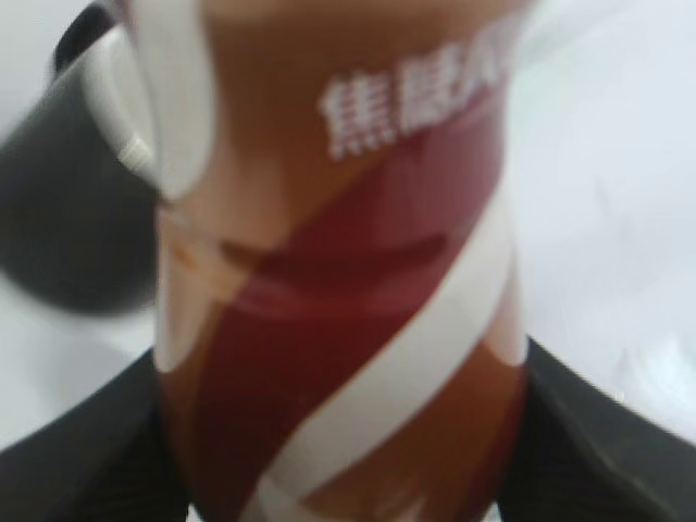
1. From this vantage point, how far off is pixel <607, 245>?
Pixel <607, 245> sits about 28.2 cm away.
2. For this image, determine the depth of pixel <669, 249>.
The depth is 27.9 cm.
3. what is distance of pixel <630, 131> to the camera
Roughly 27.7 cm from the viewpoint.
